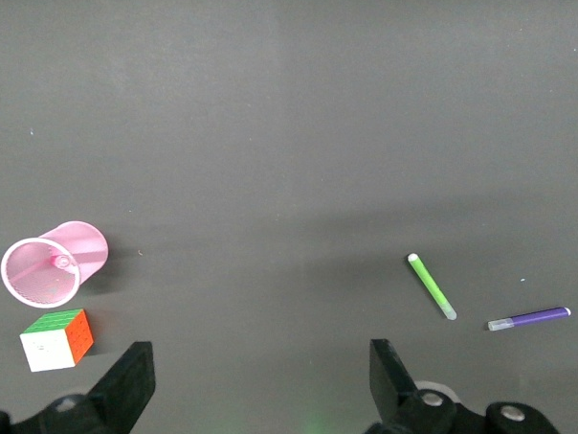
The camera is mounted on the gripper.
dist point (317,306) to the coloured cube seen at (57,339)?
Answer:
368 mm
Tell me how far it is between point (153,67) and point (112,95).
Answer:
66 mm
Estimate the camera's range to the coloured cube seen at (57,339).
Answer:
495 mm
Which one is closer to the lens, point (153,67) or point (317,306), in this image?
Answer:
point (153,67)
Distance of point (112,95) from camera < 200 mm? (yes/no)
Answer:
no
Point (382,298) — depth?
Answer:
578 mm
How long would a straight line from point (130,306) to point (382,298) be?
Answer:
386 mm
